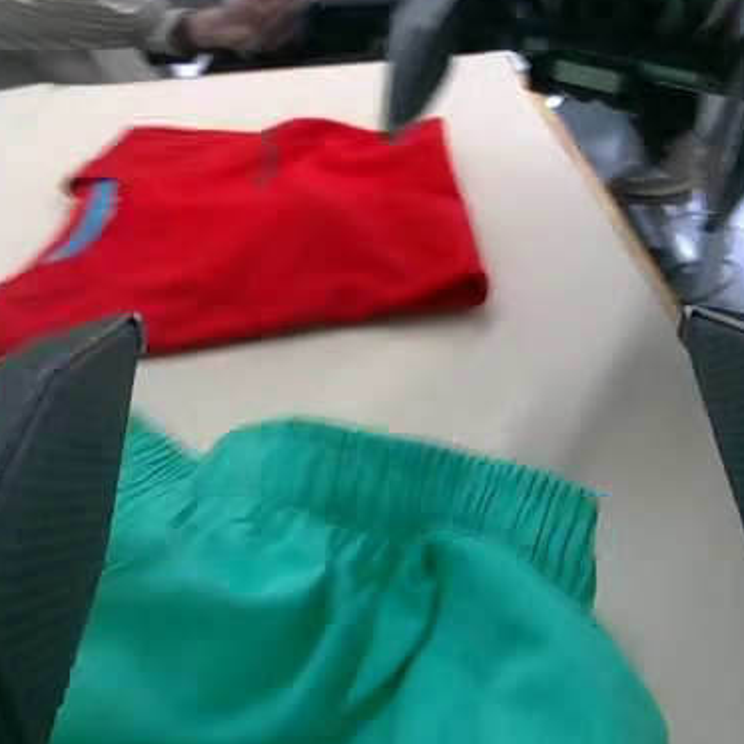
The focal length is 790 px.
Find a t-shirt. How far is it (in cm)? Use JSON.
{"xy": [220, 234], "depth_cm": 39.3}
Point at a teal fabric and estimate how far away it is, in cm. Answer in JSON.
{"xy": [318, 587], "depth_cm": 18.8}
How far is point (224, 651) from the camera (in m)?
0.172
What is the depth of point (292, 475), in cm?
23.5
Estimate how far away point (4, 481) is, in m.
0.061
